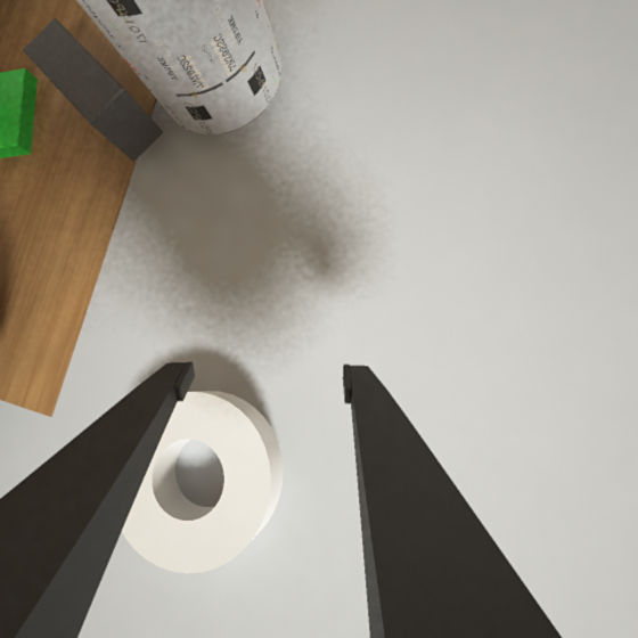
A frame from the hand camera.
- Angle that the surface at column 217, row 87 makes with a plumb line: 0°
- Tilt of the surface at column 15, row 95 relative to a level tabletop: 1°
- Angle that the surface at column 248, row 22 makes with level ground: 90°
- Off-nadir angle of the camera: 13°
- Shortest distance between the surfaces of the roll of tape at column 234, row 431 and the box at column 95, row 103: 12.7 centimetres
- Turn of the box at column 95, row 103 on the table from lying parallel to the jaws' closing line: 46°
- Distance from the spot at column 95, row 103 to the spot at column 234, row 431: 16.0 centimetres
